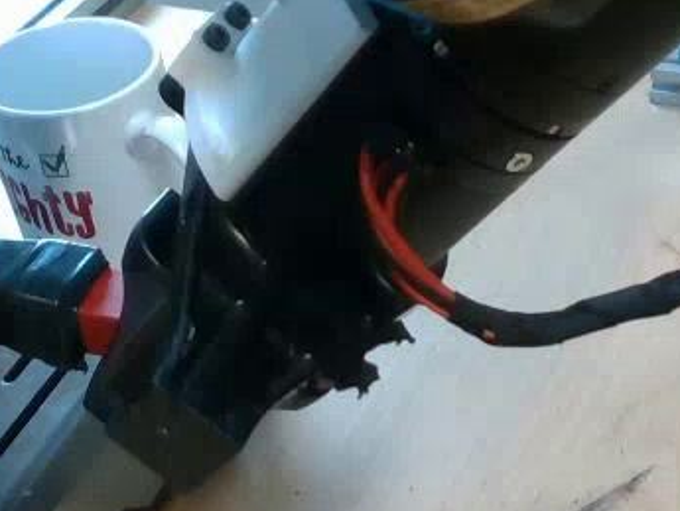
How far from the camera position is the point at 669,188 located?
22.55 inches

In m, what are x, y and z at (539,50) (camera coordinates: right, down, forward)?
(0.036, -0.037, 0.219)

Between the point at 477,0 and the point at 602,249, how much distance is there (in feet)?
1.18

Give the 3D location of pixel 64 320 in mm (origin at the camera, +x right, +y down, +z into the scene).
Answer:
(-67, 16, 295)

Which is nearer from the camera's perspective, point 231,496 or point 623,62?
point 623,62

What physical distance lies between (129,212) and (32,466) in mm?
163

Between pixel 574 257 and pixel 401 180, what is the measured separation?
30.6 cm

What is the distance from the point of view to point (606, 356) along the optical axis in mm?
487

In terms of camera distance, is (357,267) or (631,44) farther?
(357,267)

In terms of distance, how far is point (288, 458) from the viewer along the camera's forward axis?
0.46m

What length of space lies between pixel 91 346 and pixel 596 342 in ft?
0.84

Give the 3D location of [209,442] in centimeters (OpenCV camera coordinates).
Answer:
(-3.2, 4.6, 29.3)

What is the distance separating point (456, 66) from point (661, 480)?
25.8 centimetres

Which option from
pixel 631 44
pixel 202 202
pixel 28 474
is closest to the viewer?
pixel 631 44

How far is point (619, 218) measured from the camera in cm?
55.8

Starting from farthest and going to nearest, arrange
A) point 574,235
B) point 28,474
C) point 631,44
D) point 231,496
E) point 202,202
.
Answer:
point 574,235, point 231,496, point 28,474, point 202,202, point 631,44

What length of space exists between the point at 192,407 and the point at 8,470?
133mm

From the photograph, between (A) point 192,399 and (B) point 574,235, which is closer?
(A) point 192,399

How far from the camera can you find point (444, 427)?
18.28 inches

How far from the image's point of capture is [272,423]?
18.70 inches

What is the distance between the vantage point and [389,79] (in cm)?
23.5

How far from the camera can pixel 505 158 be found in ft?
0.80

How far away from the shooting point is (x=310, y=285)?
0.901 feet
